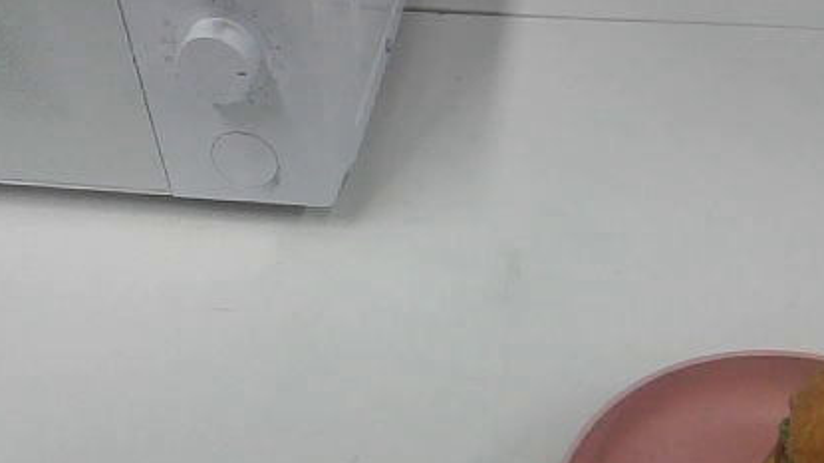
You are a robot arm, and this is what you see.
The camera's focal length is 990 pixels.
Tell me if the round button seen at x=243, y=155 would slide into a 1.6cm opening without touching the sides.
Answer: no
